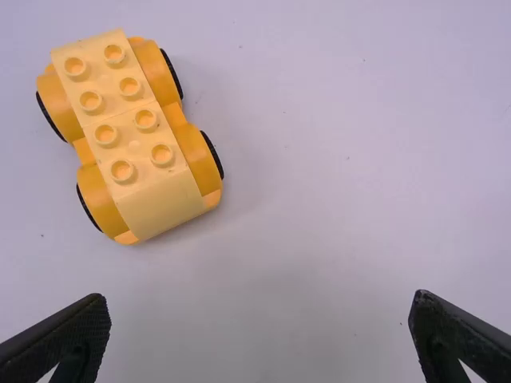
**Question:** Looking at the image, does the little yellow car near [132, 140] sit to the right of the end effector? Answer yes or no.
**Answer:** No

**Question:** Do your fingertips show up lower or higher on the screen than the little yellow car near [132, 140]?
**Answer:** Lower

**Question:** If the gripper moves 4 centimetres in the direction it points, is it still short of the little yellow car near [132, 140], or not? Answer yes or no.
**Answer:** Yes

